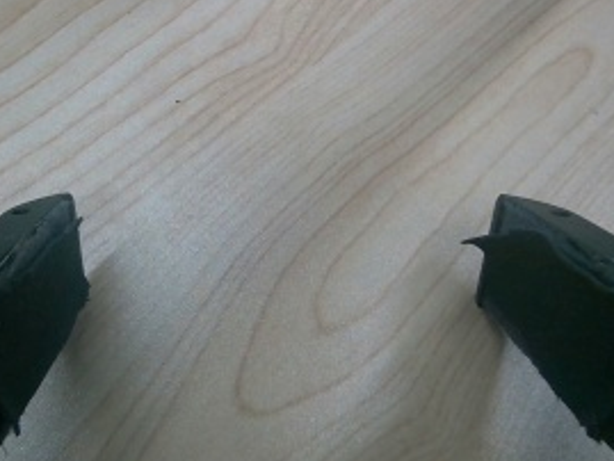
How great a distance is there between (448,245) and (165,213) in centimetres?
6.1

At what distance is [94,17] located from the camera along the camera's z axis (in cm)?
12.6

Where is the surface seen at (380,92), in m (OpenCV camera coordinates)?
(0.018, -0.034, 0.126)

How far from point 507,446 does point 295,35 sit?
105 millimetres

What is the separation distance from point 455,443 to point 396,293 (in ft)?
0.097

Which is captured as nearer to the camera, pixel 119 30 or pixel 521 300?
pixel 521 300

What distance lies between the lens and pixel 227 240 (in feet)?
0.343

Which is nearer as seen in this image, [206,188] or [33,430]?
[33,430]

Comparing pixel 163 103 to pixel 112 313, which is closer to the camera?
pixel 112 313

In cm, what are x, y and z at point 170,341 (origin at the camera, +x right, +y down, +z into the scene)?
(-2.7, 2.2, 9.4)

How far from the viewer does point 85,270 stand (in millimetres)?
98

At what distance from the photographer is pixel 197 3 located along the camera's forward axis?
5.20 inches

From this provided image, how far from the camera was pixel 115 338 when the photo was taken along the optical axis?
0.093m

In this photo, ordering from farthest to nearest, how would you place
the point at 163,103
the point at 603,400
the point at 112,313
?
the point at 163,103 → the point at 112,313 → the point at 603,400

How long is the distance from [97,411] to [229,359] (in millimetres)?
26

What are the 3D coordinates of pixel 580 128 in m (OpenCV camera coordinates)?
(0.065, -0.024, 0.128)

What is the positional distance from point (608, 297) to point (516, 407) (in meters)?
0.038

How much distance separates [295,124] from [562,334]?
7.1 cm

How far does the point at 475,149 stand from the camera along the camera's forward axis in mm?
122

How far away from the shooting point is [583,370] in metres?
0.074

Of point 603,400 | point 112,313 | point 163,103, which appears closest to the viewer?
point 603,400

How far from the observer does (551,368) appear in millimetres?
80

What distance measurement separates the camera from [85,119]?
0.113 metres
